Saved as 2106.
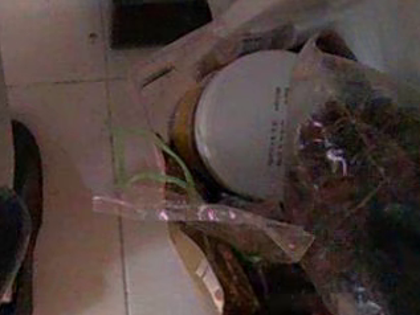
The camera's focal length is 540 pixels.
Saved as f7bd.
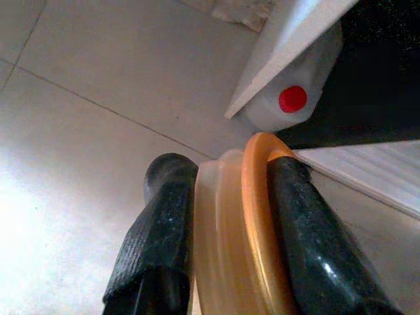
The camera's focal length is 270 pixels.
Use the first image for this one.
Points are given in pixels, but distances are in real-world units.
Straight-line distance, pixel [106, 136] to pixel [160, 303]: 0.171 meters.
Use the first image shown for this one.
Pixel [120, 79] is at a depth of 0.526 meters.
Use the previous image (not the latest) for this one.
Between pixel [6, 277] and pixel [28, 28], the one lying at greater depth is pixel [28, 28].
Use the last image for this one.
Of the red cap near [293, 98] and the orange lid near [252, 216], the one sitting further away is the red cap.
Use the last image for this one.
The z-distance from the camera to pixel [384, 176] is 0.632 meters.
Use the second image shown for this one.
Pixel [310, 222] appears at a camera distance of 0.061 meters.
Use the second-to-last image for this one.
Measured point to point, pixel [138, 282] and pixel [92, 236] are 0.063 meters apart.
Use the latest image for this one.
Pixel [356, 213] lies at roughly 0.719 meters from the camera.
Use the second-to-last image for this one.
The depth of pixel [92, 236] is 0.511 meters.
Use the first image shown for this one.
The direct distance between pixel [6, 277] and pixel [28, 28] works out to 0.462 meters.
